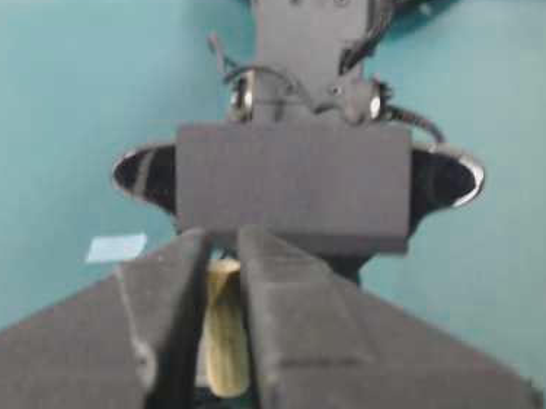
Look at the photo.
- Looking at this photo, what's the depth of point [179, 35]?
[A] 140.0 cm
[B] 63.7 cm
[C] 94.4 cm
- [B] 63.7 cm
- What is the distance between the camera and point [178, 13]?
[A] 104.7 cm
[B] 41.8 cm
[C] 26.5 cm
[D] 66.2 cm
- [D] 66.2 cm
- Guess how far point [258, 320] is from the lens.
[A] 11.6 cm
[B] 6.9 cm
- [A] 11.6 cm
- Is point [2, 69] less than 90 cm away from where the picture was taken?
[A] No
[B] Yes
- [B] Yes
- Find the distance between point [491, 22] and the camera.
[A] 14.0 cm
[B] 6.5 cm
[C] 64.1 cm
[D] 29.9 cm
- [C] 64.1 cm
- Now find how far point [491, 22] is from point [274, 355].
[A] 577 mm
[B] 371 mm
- [A] 577 mm
